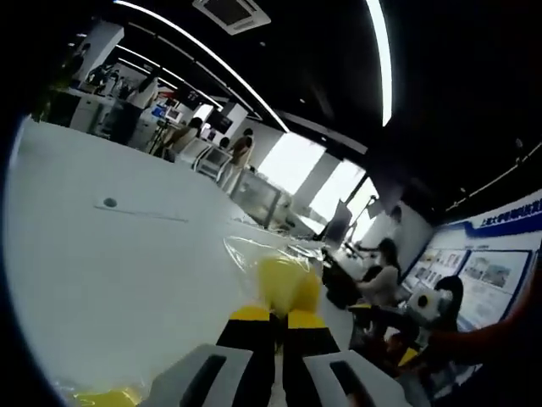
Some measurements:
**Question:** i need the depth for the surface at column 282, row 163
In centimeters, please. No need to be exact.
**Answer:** 480 cm.

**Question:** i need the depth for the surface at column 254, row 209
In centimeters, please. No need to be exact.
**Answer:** 145 cm.

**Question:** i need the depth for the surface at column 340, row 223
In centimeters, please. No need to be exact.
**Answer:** 95 cm.

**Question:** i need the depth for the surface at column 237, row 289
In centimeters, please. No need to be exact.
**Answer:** 37 cm.

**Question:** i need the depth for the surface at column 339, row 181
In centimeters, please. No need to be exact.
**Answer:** 416 cm.

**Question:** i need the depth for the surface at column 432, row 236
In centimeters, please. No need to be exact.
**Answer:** 289 cm.

